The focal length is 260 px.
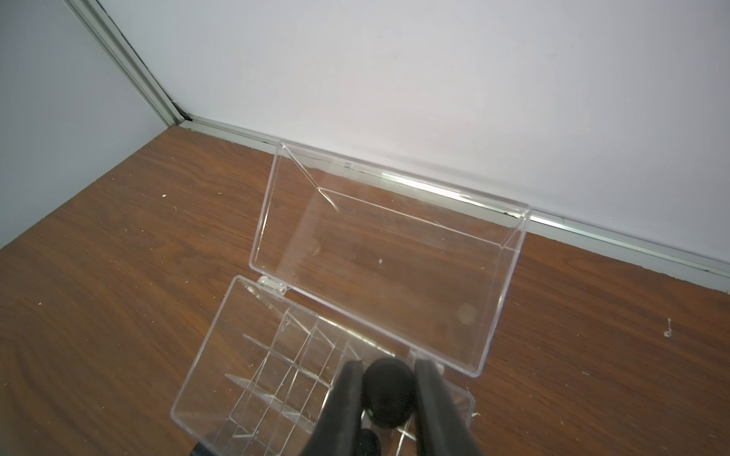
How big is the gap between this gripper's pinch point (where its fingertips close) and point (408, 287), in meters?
0.19

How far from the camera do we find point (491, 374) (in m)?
0.23

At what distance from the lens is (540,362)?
9.18 inches

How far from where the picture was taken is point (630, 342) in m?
0.24

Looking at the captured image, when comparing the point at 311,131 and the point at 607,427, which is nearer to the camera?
the point at 607,427

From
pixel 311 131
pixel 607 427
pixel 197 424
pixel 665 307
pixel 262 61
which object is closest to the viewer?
pixel 607 427

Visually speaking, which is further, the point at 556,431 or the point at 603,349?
the point at 603,349

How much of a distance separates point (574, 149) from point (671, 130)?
63 millimetres

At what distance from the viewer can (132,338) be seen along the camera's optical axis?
11.13 inches

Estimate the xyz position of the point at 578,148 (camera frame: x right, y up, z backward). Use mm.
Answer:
(195, 71, -246)

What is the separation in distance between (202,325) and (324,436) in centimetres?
29.5

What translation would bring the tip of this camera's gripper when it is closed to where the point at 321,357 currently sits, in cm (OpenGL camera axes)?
(-5.5, -6.9, -15.6)

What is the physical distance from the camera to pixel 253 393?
240mm

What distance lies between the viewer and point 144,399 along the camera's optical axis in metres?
0.25

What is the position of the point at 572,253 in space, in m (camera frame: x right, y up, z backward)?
(0.225, -0.028, -0.292)

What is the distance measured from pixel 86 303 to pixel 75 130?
306 mm

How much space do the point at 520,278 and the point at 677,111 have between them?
6.92 inches

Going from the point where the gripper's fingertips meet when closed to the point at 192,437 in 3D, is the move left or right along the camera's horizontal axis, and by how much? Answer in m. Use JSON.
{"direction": "left", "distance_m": 0.164}

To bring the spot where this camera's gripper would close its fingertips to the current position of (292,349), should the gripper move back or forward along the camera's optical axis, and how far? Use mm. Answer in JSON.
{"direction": "forward", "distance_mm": 163}

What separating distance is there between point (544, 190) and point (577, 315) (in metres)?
0.13

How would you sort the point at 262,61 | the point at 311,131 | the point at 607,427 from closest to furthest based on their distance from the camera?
1. the point at 607,427
2. the point at 262,61
3. the point at 311,131

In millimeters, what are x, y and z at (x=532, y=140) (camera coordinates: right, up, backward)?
(159, 83, -261)

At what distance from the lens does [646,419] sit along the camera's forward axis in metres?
0.20

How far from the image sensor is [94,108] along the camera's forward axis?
437 millimetres

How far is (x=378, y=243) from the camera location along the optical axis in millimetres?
325

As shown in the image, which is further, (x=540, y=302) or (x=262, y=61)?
(x=262, y=61)

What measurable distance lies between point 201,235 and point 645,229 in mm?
547
